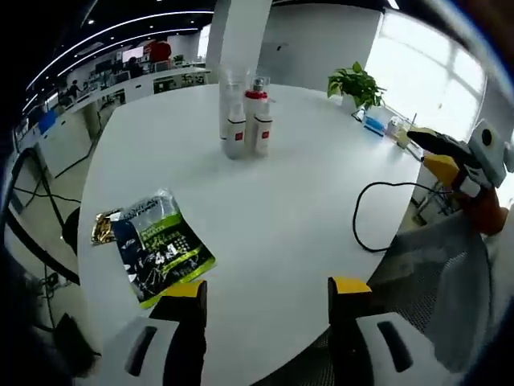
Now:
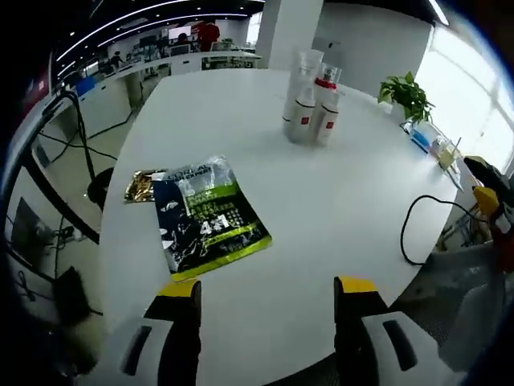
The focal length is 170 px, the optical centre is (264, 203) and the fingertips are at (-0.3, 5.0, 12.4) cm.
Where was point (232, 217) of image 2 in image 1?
[179, 244]
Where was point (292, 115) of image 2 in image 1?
[226, 133]
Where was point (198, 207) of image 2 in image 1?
[150, 240]
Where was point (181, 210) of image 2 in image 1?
[138, 245]
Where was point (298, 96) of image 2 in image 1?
[229, 114]
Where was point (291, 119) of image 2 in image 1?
[226, 137]
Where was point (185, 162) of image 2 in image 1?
[137, 199]
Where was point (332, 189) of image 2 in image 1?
[274, 197]
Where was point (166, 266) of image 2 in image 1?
[135, 296]
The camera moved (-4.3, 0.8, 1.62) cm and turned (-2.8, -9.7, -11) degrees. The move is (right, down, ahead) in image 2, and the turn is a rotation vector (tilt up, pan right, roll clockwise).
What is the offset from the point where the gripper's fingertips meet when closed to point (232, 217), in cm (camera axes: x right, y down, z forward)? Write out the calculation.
Match in image 1: (179, 244)
Lens distortion: too large to triangulate
Estimated depth ≈ 19.1 cm
Right of the camera = (x − centre x) × depth ÷ focal length = (232 − 264) × 19.1 ÷ 170 = -3.6 cm
Down from the camera = (y − centre y) × depth ÷ focal length = (217 − 203) × 19.1 ÷ 170 = 1.6 cm
Offset = (right, down, depth) − fingertips = (-3.6, 1.6, 19.1) − (-0.3, 5.0, 12.4) = (-3.3, -3.4, 6.7) cm
Between the fingers? no
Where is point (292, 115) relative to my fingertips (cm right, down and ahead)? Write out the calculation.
Match in image 1: (226, 133)
Lens distortion: too large to triangulate
Estimated depth ≈ 27.3 cm
Right of the camera ≈ 5.0 cm
Down from the camera ≈ -15.7 cm
Offset = (right, down, depth) − fingertips = (5.0, -15.7, 27.3) − (-0.3, 5.0, 12.4) = (5.3, -20.7, 14.9) cm
Between the fingers? no
